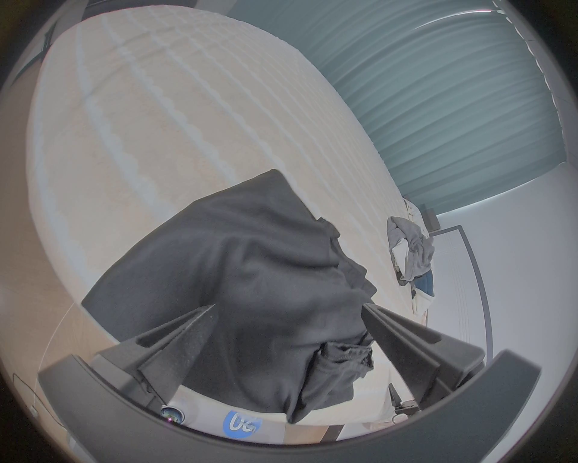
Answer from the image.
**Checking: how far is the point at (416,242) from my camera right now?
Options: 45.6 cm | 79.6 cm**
45.6 cm

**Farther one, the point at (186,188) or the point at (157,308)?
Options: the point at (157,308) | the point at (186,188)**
the point at (186,188)

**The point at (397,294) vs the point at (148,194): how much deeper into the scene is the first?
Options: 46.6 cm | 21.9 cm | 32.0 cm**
32.0 cm

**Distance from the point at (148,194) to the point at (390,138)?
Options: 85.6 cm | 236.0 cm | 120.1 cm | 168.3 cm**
168.3 cm

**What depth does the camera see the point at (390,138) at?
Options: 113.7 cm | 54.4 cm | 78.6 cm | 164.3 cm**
113.7 cm

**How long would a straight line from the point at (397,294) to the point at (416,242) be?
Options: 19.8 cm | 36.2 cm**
19.8 cm

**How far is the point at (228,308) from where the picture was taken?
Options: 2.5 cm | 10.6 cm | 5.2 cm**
10.6 cm

